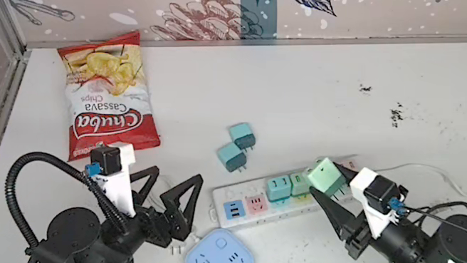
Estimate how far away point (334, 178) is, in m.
0.691
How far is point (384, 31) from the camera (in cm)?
126.5
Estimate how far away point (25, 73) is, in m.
1.187
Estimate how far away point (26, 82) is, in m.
1.176
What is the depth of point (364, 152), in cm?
101.8
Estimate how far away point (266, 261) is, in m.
0.897
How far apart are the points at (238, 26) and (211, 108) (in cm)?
24.2
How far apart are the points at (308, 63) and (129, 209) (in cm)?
66.3
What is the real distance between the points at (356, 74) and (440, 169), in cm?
28.1
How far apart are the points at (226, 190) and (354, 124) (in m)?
0.314
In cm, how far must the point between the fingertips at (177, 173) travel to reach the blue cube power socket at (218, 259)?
21.9
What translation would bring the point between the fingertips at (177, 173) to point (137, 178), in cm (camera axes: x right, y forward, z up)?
-5.9, 0.1, -0.7
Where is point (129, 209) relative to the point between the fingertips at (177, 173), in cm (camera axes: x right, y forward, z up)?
-5.0, -8.8, -3.0
